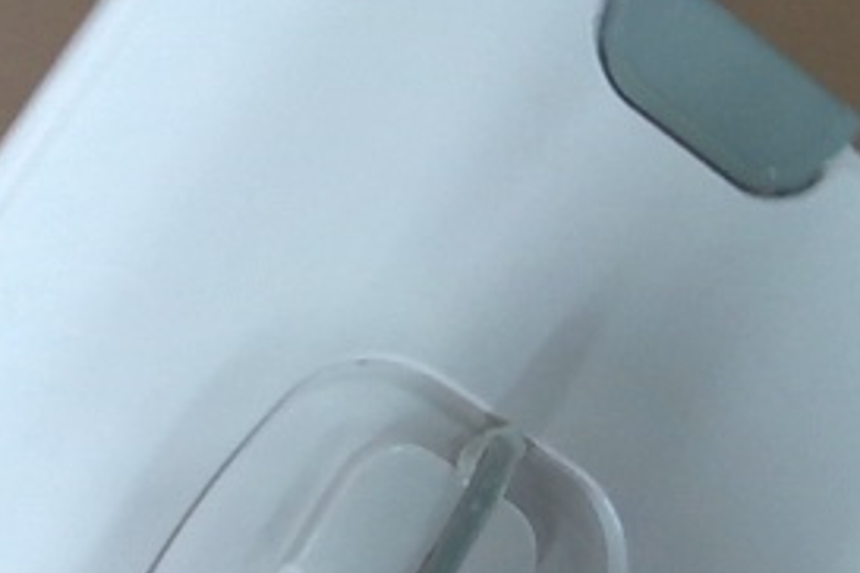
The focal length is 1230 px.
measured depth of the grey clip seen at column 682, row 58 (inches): 11
